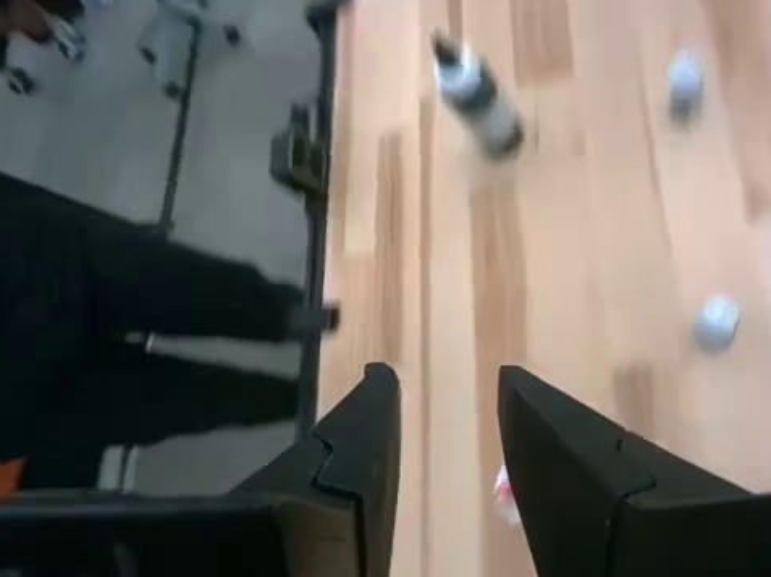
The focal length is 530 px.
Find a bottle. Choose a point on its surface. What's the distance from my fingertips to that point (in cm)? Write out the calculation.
Where the fingertips would meet: at (450, 384), depth ≈ 10.9 cm
Bottle: at (471, 94), depth ≈ 34.0 cm
Ahead = object depth - fingertip depth = 34.0 - 10.9 = 23.1 cm
Right of the fingertips ≈ 3.6 cm
Down from the fingertips ≈ -14.7 cm
Distance = √(ahead² + right² + down²) = √(23.1² + 3.6² + (-14.7)²) = 27.6 cm
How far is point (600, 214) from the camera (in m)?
0.361
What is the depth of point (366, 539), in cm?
6.5
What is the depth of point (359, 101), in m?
0.513
